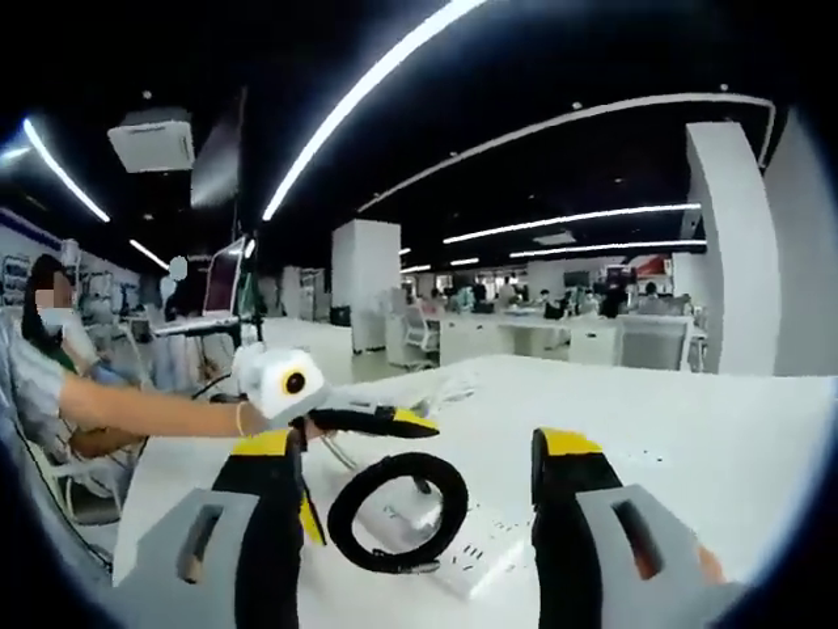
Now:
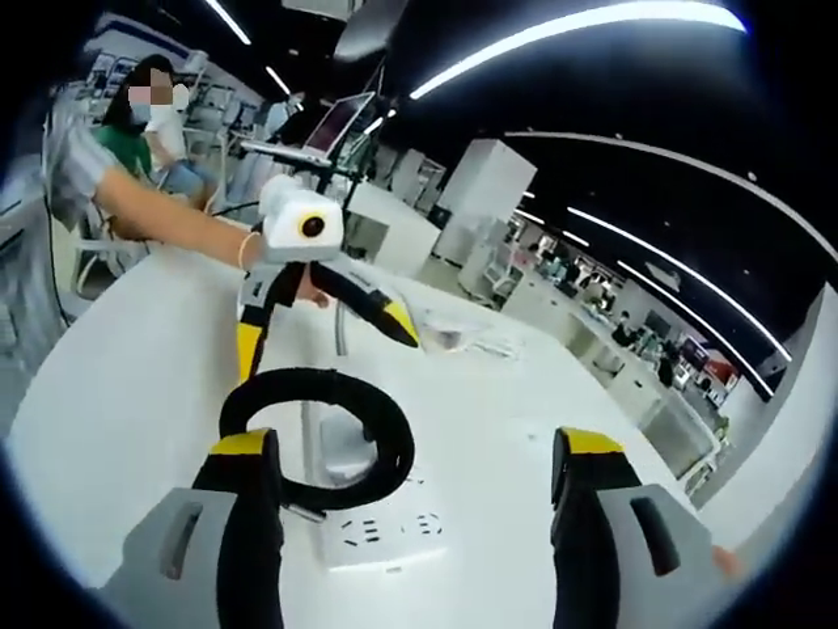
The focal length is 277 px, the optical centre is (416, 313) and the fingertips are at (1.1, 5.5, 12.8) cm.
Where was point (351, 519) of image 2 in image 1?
[455, 554]
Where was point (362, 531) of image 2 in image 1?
[468, 556]
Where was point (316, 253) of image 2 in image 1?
[309, 403]
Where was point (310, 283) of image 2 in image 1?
[316, 428]
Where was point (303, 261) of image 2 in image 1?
[301, 415]
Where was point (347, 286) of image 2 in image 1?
[351, 416]
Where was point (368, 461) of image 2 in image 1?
[438, 503]
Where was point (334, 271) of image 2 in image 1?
[334, 410]
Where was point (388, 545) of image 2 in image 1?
[490, 553]
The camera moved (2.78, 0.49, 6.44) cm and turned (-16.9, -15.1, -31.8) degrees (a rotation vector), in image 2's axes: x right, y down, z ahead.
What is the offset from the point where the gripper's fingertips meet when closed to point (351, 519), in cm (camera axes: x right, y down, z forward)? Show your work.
Same point in image 1: (455, 554)
Lens distortion: too large to triangulate
Depth by eye ≈ 14.5 cm
Right of the camera ≈ -4.4 cm
Down from the camera ≈ 13.9 cm
From the fingertips = (right, down, depth) - fingertips = (-4.4, 13.9, 14.5) - (1.1, 5.5, 12.8) = (-5.5, 8.4, 1.7) cm
Is that point where the fingertips would close? no
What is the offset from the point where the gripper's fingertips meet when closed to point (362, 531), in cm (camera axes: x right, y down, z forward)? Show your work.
Same point in image 1: (468, 556)
Lens distortion: too large to triangulate
Depth by eye ≈ 13.9 cm
Right of the camera ≈ -3.6 cm
Down from the camera ≈ 14.5 cm
From the fingertips = (right, down, depth) - fingertips = (-3.6, 14.5, 13.9) - (1.1, 5.5, 12.8) = (-4.7, 9.0, 1.1) cm
Is that point where the fingertips would close? no
